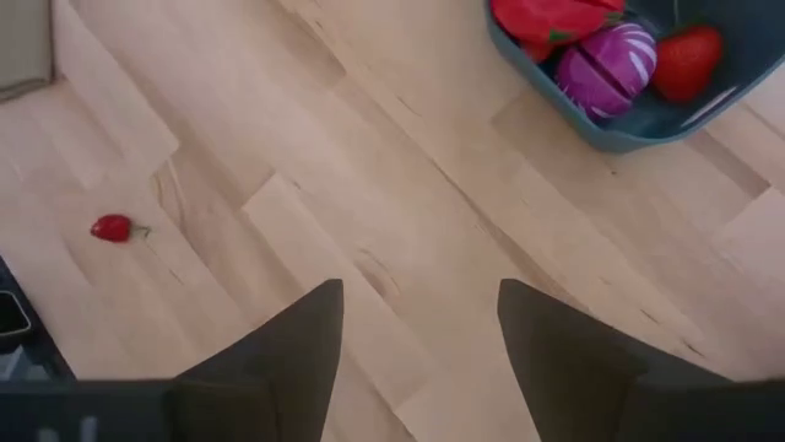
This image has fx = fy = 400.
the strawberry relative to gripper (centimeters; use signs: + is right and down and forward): [15.9, -6.3, 14.8]
